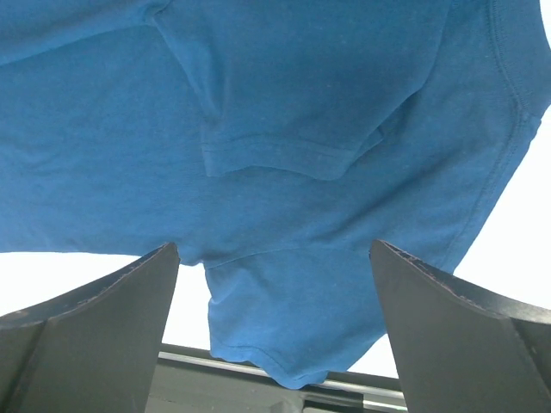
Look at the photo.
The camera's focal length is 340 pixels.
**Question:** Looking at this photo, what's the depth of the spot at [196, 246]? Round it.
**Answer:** 32 centimeters

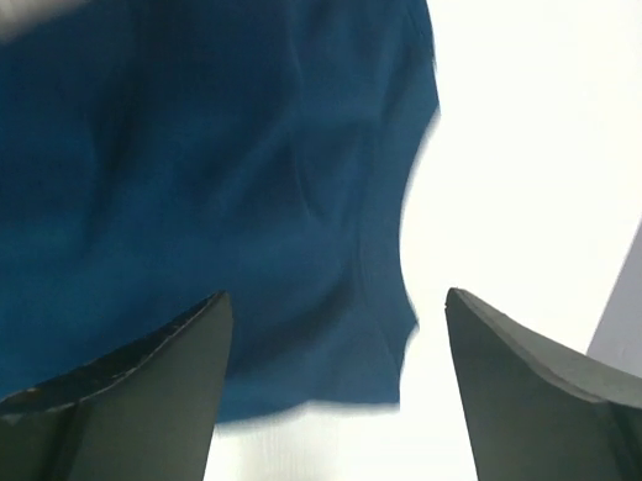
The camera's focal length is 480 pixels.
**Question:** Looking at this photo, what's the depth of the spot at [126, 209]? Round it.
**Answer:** 19 centimeters

